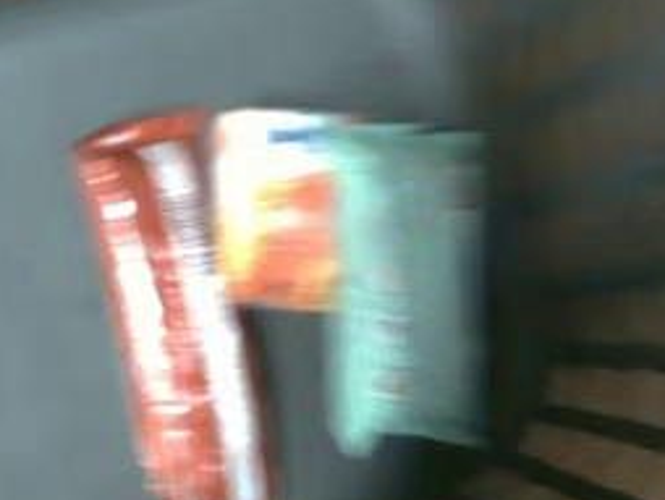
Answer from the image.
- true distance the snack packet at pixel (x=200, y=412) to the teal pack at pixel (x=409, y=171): 0.120 m
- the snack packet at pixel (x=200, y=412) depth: 0.318 m
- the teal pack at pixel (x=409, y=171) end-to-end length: 0.116 m
